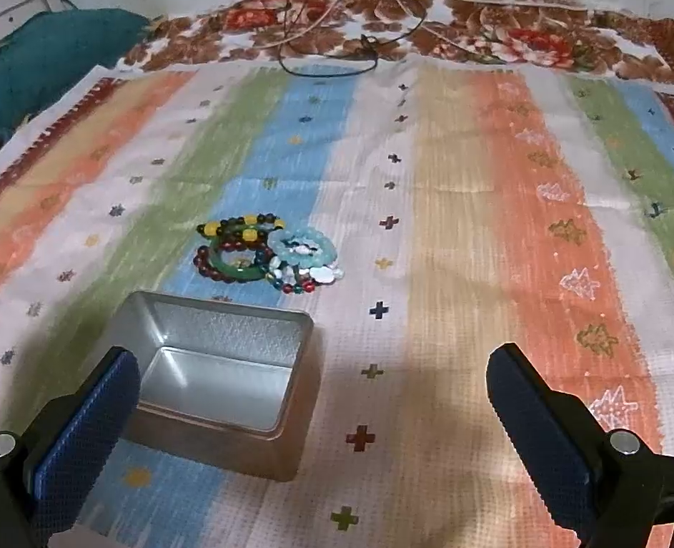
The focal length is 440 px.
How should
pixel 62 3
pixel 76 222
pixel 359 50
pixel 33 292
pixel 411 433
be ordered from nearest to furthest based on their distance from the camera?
pixel 411 433 < pixel 33 292 < pixel 76 222 < pixel 359 50 < pixel 62 3

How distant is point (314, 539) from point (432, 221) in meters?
0.314

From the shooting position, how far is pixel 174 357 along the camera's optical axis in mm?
336

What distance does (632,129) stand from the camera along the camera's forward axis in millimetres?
563

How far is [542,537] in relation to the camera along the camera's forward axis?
21.3cm

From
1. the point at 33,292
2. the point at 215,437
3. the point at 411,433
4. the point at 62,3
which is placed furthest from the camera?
the point at 62,3

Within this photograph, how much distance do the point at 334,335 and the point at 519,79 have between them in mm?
613

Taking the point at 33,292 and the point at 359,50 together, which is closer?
the point at 33,292

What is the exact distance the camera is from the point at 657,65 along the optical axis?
68.8 cm

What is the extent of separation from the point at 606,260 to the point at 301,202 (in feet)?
1.081

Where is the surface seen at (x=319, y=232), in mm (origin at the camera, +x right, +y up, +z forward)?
(-18, 40, 432)

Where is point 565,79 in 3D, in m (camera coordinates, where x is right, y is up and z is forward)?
(0.430, 0.351, 0.681)

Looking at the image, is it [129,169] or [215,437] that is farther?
[129,169]

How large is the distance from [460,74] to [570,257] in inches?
17.56

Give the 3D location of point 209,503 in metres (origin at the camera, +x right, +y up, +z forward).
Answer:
(-0.079, -0.148, 0.246)

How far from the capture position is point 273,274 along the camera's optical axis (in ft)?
1.306

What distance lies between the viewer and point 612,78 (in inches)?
27.00

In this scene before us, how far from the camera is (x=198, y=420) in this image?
23.0 centimetres

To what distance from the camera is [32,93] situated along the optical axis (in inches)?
27.62

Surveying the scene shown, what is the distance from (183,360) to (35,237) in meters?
0.305

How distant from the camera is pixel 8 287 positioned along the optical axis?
395mm

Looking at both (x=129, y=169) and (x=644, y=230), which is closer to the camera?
(x=644, y=230)

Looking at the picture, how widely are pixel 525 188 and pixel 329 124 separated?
0.288 metres
